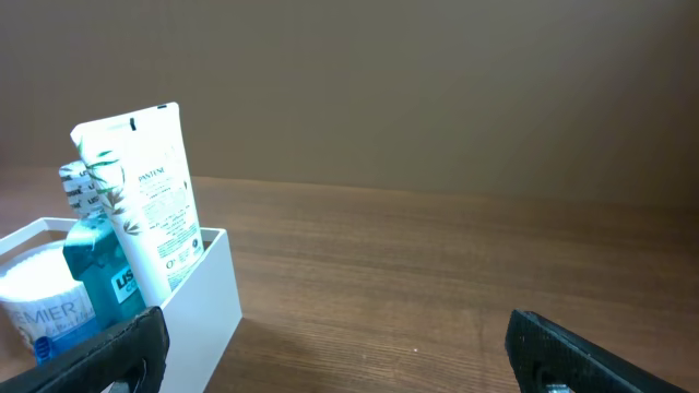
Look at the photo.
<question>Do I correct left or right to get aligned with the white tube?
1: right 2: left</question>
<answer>2: left</answer>
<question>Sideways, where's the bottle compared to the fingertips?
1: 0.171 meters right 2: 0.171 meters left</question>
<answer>2: 0.171 meters left</answer>
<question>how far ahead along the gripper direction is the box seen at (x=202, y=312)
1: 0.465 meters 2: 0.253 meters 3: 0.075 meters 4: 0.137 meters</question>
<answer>4: 0.137 meters</answer>
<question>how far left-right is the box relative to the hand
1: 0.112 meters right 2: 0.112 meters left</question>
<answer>2: 0.112 meters left</answer>
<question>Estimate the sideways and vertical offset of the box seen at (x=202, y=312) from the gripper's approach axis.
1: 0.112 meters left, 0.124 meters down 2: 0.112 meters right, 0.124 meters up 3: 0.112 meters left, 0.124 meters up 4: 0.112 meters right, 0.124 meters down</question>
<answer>1: 0.112 meters left, 0.124 meters down</answer>
